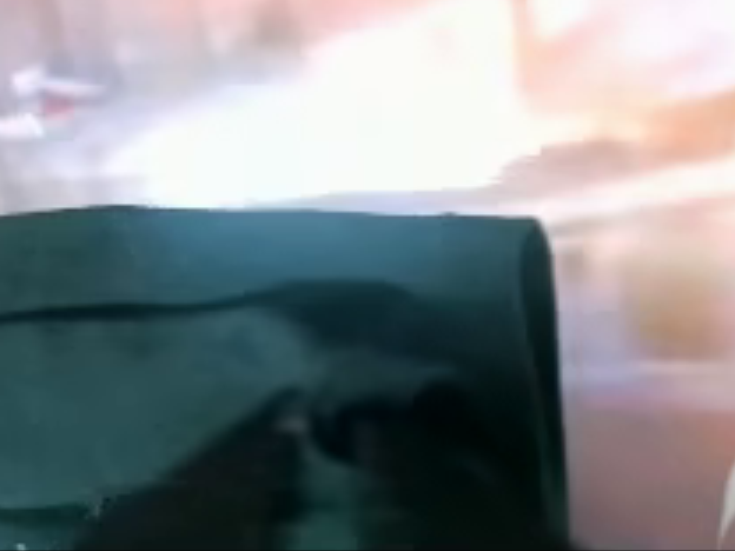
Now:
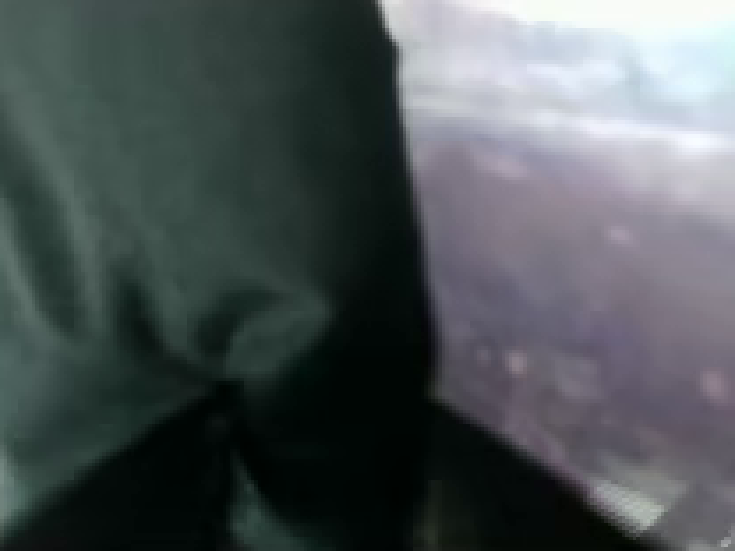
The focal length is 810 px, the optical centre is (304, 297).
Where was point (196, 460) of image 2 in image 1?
on the gripper
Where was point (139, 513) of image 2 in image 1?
on the gripper
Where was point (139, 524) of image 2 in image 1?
on the gripper
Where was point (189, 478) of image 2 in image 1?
on the gripper
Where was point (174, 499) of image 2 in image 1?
on the gripper
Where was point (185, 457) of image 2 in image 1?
on the gripper
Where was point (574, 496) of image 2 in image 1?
on the gripper
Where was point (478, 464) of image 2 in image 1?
on the gripper
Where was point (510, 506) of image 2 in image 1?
on the gripper
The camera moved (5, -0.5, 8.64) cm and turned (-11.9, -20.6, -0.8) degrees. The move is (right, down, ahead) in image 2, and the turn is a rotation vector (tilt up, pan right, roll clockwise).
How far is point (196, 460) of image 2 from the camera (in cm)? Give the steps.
Same point in image 1: it moves with the camera, so can't triangulate
Depth by eye ~ 12.8 cm
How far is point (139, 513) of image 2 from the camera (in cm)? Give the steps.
Same point in image 1: it moves with the camera, so can't triangulate
Depth by eye ~ 10.7 cm
